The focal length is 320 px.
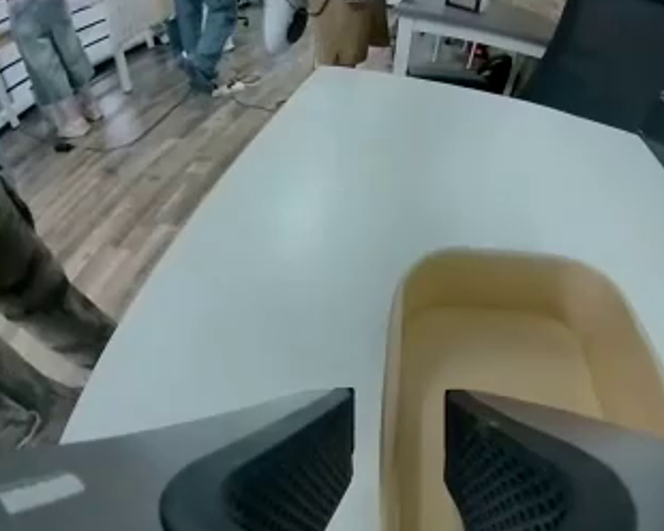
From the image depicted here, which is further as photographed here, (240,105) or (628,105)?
(240,105)

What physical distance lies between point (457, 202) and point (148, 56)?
12.284 ft

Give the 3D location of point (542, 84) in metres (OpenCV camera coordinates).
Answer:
(0.599, -0.528, 0.727)

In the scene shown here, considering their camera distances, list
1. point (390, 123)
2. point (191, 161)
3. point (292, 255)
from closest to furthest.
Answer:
point (292, 255)
point (390, 123)
point (191, 161)

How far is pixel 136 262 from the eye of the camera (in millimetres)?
1160

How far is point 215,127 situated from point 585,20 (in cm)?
182.7

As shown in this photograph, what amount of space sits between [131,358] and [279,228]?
124mm

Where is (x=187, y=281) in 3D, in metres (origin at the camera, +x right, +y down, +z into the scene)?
(-0.092, 0.011, 0.205)

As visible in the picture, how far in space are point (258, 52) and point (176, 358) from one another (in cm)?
332.2

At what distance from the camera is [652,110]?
11.54 inches

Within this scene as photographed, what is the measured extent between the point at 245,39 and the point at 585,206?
3.87m

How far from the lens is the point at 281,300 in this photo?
0.638 feet

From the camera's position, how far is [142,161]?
1571 mm

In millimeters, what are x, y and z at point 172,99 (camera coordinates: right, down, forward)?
(-1150, -1121, 2046)

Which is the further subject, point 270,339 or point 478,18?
point 478,18

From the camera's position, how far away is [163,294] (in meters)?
0.20

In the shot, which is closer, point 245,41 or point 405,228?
point 405,228

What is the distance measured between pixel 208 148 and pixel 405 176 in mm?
1642

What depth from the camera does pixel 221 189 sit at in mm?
258

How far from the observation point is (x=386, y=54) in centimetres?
286.6

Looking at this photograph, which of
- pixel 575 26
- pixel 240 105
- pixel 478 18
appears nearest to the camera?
pixel 575 26

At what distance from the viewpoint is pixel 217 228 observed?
0.23 metres

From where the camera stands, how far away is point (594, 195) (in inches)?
9.62
